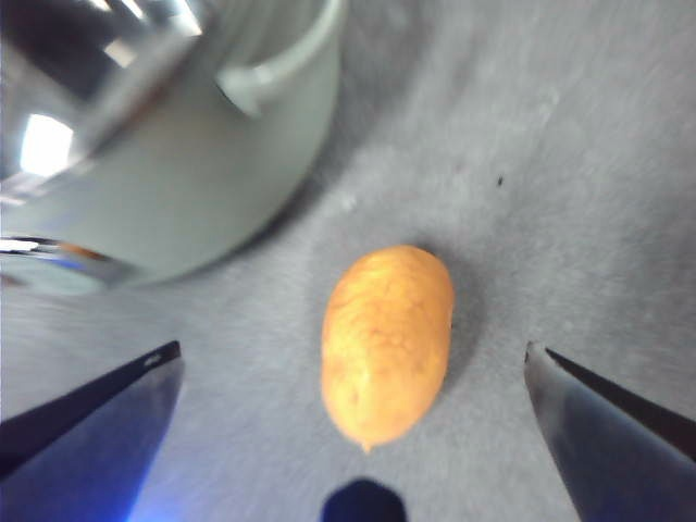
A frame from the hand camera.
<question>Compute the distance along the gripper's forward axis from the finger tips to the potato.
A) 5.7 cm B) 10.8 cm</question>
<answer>A</answer>
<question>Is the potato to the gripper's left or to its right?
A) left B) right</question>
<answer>B</answer>
